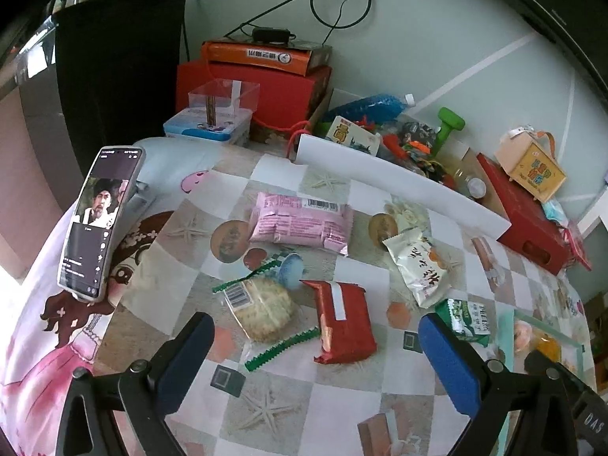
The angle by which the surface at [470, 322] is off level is 5°.
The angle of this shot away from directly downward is 41°.
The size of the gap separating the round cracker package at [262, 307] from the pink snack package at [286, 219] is 40 mm.
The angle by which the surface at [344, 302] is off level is 3°.
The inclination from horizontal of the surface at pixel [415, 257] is 10°.
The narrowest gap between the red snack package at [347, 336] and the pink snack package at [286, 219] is 39 mm.
